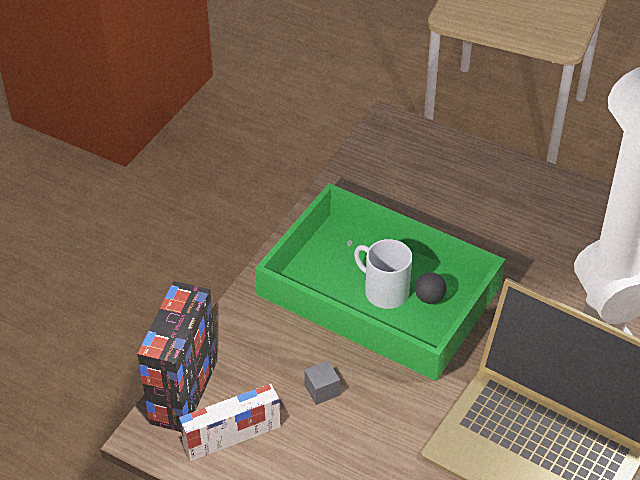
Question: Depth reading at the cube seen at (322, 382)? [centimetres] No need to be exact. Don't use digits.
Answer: two hundred thirteen centimetres

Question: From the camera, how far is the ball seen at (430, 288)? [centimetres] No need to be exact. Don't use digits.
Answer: two hundred twenty-six centimetres

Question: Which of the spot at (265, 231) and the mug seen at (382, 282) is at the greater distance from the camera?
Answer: the spot at (265, 231)

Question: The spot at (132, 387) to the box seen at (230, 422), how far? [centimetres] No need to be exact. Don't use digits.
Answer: one hundred fifteen centimetres

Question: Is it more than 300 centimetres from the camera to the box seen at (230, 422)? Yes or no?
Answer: no

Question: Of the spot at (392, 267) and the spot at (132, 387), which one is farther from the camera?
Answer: the spot at (132, 387)

